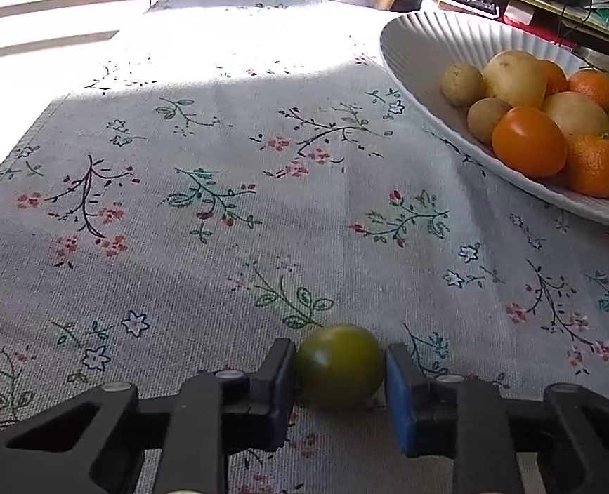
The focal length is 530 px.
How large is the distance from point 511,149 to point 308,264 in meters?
0.11

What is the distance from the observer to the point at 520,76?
25.6 centimetres

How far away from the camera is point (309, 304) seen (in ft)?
0.58

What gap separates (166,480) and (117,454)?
17 millimetres

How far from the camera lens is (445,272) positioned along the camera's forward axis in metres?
0.21

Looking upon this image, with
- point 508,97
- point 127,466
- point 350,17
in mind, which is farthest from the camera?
point 350,17

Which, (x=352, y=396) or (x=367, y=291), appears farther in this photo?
(x=367, y=291)

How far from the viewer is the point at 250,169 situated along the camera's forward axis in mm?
223

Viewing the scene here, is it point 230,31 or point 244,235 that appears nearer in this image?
point 244,235

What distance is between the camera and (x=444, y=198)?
0.24m

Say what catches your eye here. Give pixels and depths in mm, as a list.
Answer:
- green tomato (339, 365): 139 mm

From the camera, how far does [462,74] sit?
26.0 centimetres

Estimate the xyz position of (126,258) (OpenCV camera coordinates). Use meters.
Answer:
(-0.061, 0.004, 0.173)

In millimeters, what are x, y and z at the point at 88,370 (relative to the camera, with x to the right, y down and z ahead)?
(-65, 37, 145)

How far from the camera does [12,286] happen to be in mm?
156

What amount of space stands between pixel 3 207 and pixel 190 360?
95 millimetres

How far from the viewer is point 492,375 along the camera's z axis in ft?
0.58

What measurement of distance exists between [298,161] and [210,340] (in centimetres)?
10.2
